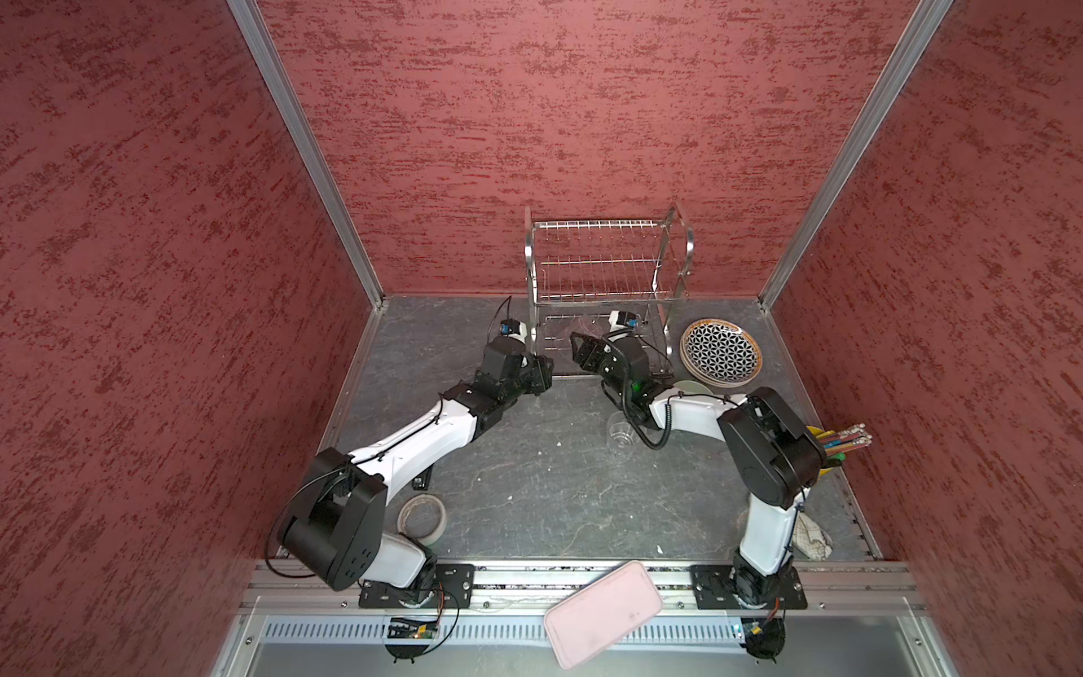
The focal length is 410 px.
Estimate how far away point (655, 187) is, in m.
0.979
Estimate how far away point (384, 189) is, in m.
0.995
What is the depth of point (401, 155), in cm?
92.6
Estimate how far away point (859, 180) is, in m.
0.912
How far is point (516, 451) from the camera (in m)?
0.929
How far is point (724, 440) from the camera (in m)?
0.571
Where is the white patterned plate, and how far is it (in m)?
(709, 348), 1.090 m
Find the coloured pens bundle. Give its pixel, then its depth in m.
(858, 431), 0.773 m
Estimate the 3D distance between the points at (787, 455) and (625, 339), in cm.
33.3
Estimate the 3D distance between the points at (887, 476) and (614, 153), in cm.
88.4
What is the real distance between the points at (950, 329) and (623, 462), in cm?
64.0
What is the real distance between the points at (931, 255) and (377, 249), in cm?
124.5
